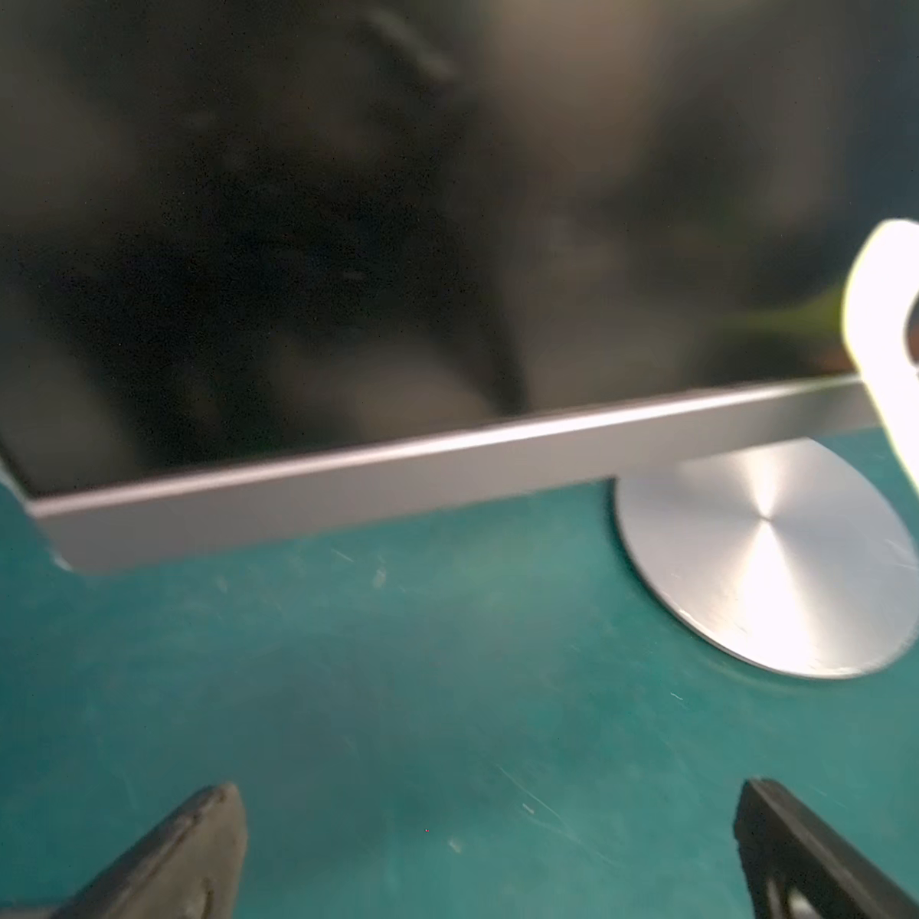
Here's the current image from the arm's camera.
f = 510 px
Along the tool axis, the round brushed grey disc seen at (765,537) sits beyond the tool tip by 20.9 cm.
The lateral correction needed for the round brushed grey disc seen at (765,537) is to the right.
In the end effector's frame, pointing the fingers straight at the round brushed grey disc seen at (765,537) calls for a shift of 16.9 cm right and 8.2 cm down.
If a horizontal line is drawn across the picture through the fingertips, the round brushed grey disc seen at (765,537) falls above it.
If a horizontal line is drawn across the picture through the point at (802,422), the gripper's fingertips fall below it.
